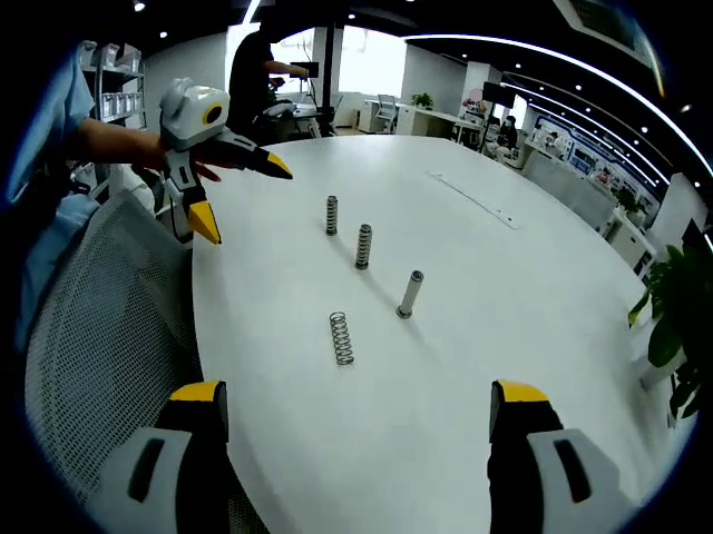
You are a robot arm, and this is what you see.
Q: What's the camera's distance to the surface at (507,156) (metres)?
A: 3.122 m.
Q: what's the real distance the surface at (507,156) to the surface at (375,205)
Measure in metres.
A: 4.190 m.
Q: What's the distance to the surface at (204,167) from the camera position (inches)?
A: 10.1 in.
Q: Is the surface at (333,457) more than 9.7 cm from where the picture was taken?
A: Yep.
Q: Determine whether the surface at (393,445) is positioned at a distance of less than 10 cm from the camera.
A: Nope.
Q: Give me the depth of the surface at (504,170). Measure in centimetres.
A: 80.1 cm.
